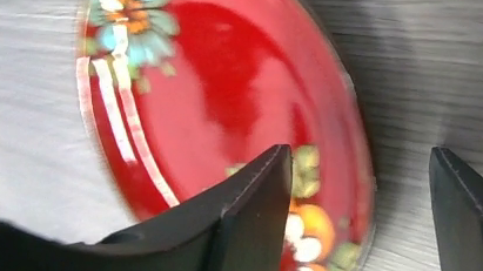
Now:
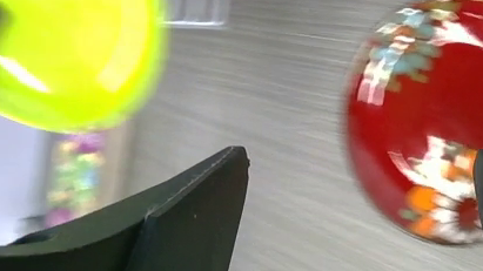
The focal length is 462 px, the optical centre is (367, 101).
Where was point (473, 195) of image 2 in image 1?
[284, 232]
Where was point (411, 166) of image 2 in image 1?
hidden
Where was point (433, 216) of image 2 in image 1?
hidden
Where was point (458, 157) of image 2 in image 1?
hidden
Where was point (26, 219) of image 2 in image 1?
out of view
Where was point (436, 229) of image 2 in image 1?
out of view
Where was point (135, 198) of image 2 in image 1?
on the gripper
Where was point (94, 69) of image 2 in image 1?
out of view
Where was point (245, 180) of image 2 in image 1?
on the gripper
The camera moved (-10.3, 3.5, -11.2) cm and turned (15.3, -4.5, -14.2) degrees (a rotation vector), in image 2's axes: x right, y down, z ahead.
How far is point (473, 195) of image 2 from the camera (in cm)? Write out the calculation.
Same point in image 1: (284, 232)
Lens distortion: small
With the camera's turn undone = (284, 232) rotated by (-15.3, 4.5, 14.2) degrees = (265, 352)
Shift in x = 265 − 473 = -208 px
Pixels from centre = 265 − 367 = -102 px
Depth = (focal length × move right − pixels from centre × move ahead) ÷ shift = (462 × (-10.3) − (-102) × (-11.2)) ÷ (-208) = (-4758.6 − 1142.4) ÷ (-208) = -5901 ÷ (-208) = 28.4 cm
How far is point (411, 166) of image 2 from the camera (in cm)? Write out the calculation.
Same point in image 1: hidden, so can't triangulate
Estimated depth ≈ 30.3 cm
